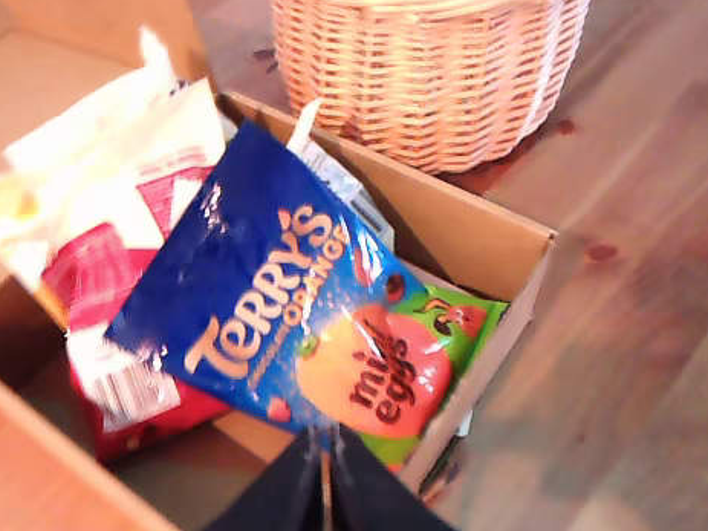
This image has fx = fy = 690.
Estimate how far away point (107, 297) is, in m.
0.303
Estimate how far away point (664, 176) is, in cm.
40.7
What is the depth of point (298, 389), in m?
0.289
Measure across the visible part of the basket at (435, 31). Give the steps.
Physical size ≈ 16.7 cm
Opposite edges: (277, 46), (577, 46)
Size in pixels = 577 − 277 = 300 px
